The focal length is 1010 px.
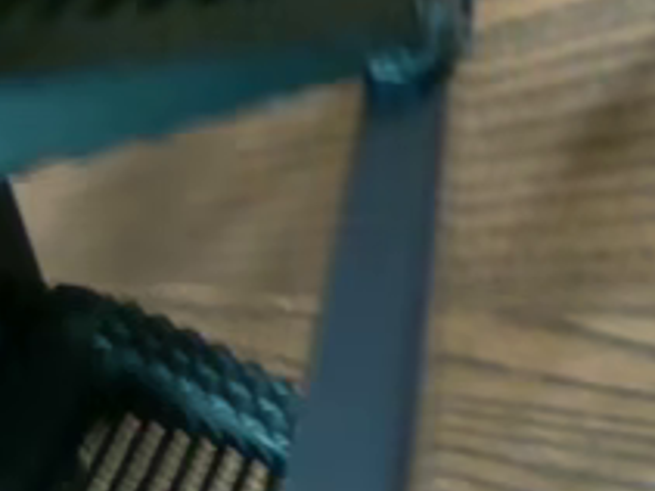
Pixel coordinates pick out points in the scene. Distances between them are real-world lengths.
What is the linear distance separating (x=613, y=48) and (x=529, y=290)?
0.215 feet

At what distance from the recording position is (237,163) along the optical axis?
330 mm

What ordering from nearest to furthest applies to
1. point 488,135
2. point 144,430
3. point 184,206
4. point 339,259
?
point 339,259 → point 144,430 → point 488,135 → point 184,206

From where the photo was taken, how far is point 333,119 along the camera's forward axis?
0.308 m

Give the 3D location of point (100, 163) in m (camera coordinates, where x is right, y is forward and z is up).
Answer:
(-0.081, 0.374, 0.030)

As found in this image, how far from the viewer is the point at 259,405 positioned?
0.518 ft

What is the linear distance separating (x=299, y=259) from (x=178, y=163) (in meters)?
0.067

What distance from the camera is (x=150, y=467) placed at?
15.9 cm

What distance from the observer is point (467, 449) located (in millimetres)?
260

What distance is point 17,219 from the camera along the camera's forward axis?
6.99 inches

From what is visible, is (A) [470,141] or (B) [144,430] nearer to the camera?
(B) [144,430]

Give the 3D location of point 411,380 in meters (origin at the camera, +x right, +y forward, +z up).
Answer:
(0.006, 0.067, -0.009)

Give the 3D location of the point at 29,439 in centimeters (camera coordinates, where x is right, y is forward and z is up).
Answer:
(-4.5, 15.9, -3.0)

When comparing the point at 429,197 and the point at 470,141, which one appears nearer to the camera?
the point at 429,197

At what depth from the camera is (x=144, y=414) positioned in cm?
16.6

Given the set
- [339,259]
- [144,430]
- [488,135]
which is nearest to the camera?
[339,259]

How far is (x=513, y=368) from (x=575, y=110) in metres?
0.068

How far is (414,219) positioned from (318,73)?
2.0cm

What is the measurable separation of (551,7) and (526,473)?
122 millimetres

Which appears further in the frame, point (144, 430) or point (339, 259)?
point (144, 430)

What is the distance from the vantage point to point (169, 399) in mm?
164

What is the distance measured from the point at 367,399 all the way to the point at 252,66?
0.118 ft

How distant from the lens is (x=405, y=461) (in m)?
0.062
